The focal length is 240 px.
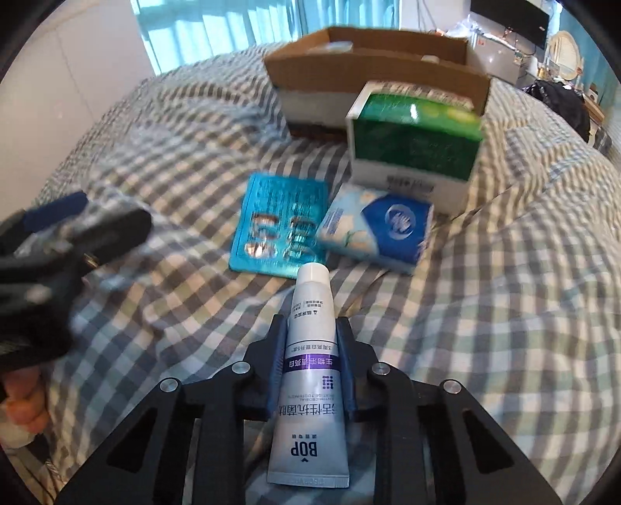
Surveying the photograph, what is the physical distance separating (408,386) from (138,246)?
0.12 meters

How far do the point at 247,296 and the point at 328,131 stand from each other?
19.4 centimetres

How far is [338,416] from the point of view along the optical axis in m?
0.07

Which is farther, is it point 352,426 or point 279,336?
point 279,336

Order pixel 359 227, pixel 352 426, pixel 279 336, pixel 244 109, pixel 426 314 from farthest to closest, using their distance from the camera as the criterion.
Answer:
1. pixel 244 109
2. pixel 359 227
3. pixel 426 314
4. pixel 279 336
5. pixel 352 426

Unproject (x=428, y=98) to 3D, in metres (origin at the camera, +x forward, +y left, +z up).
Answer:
(0.130, -0.087, 0.118)

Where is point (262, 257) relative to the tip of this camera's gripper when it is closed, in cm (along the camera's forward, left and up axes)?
(3.7, 3.5, 3.9)

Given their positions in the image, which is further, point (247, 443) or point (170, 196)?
point (170, 196)

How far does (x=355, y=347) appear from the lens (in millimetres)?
90

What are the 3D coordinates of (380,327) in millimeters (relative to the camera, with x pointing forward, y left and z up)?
(120, -38, -35)

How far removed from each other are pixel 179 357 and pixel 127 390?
0.04m

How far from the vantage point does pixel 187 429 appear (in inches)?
2.09

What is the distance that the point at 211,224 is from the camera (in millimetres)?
170

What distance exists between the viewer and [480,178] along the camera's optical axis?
0.18 metres

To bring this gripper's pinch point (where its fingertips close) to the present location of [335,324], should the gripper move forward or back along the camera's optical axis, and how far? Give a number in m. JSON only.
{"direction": "back", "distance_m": 0.018}

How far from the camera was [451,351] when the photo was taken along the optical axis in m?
0.09

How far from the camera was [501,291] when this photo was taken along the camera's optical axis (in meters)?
0.10

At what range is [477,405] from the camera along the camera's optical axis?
5.0cm

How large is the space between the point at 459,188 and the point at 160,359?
21.6 cm

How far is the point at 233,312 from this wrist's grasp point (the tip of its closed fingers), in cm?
4.8

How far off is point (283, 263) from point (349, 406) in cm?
11.5

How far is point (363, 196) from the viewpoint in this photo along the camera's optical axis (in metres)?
0.16

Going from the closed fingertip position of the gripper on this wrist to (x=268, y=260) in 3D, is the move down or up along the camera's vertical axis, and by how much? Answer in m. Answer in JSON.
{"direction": "up", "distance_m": 0.037}

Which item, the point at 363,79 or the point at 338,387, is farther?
the point at 363,79

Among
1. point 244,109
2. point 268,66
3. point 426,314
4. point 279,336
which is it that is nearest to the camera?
point 279,336

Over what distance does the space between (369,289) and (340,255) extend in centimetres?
3.4

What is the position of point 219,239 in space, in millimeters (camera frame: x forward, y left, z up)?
(169, 67, 16)
